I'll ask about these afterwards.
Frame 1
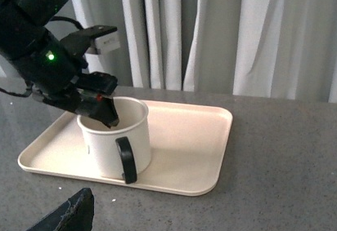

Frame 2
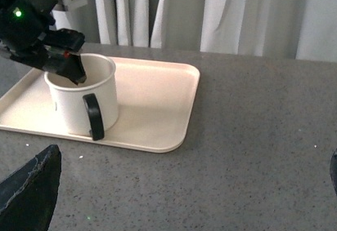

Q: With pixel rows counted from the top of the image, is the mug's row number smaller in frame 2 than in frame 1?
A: Yes.
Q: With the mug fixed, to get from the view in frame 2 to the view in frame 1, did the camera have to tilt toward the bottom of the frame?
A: No.
